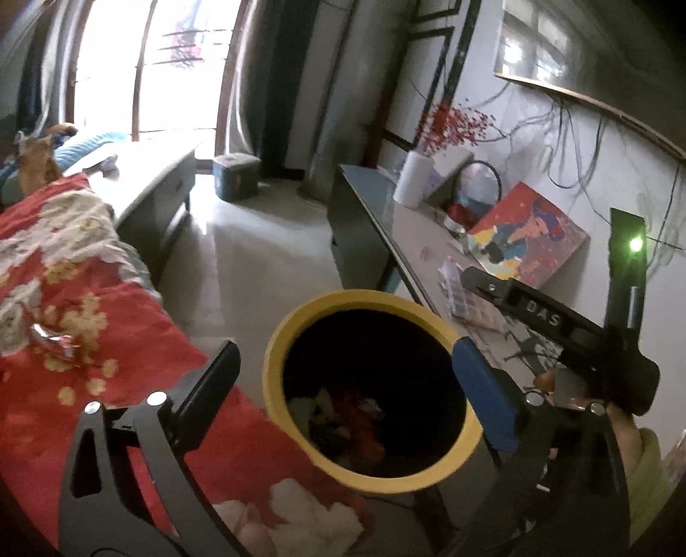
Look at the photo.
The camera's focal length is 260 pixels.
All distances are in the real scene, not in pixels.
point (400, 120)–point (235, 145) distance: 43.6 inches
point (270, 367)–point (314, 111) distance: 71.7 inches
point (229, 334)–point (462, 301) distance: 28.7 inches
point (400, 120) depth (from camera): 53.9 inches
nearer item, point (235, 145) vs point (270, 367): Point (270, 367)
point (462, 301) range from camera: 19.7 inches
